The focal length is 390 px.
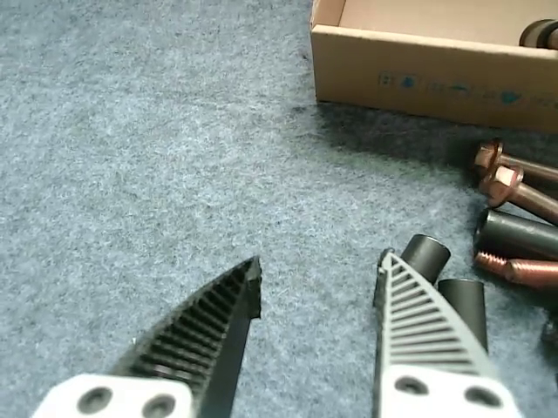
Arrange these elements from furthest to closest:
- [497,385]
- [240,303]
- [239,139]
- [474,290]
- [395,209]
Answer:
[239,139]
[395,209]
[474,290]
[240,303]
[497,385]

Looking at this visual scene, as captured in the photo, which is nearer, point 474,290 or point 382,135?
point 474,290

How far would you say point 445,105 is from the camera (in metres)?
0.192

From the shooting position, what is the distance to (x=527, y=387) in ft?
0.515

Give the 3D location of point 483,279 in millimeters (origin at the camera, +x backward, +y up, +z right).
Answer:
(-174, -31, 90)

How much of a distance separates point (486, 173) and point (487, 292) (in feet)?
0.173

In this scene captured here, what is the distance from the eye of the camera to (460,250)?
18.0 centimetres

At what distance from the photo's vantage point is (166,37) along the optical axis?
251mm

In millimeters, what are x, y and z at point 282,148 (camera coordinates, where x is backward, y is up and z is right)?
(-211, 32, 2)

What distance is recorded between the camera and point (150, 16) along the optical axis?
26.0 cm

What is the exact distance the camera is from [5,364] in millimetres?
190

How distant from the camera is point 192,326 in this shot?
0.319 ft

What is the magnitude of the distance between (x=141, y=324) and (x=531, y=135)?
0.210m

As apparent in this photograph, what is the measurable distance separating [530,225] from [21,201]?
0.842 ft

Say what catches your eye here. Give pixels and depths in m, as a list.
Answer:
- sleeve (425, 252): 0.166 m
- box (418, 61): 0.170 m

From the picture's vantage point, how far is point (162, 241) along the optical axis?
20.2 cm

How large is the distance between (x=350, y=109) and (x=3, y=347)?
0.214 metres

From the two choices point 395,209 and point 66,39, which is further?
point 66,39
